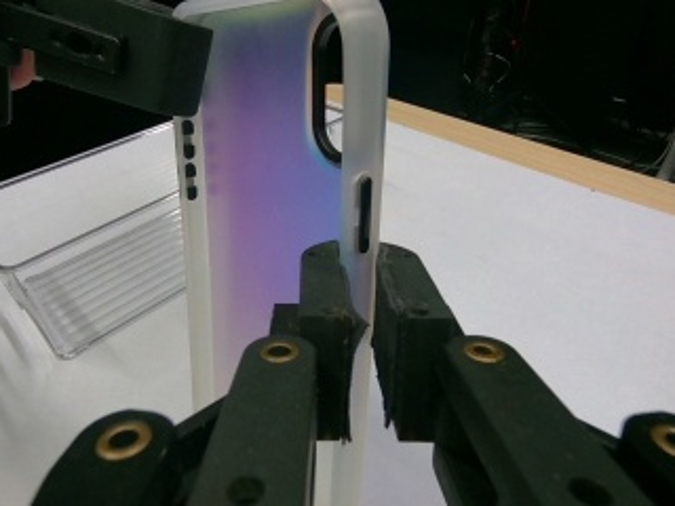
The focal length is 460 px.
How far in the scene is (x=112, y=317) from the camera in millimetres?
289

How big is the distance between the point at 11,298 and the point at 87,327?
0.239 feet

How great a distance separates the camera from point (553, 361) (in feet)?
0.859

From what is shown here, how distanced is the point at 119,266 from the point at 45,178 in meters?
0.180

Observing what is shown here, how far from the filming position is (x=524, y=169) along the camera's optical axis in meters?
0.430

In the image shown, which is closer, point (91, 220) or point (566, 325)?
point (566, 325)

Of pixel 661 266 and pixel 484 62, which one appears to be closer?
pixel 661 266

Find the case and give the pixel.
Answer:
(262, 159)

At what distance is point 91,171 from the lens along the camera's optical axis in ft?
1.432

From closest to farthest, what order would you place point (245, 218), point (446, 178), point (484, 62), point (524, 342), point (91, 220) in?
point (245, 218), point (524, 342), point (91, 220), point (446, 178), point (484, 62)

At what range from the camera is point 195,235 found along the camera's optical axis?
0.405 ft

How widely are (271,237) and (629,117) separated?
2016 millimetres

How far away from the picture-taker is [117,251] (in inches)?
13.40

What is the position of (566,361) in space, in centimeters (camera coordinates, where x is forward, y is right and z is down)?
(26.2, 12.8, 6.1)

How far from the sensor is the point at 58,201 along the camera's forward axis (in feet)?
1.298

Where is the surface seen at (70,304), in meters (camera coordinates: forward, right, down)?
(0.297, -0.178, 0.034)

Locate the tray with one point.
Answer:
[70,254]

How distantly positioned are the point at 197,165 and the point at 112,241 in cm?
27.2

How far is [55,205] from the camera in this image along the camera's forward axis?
0.391 meters
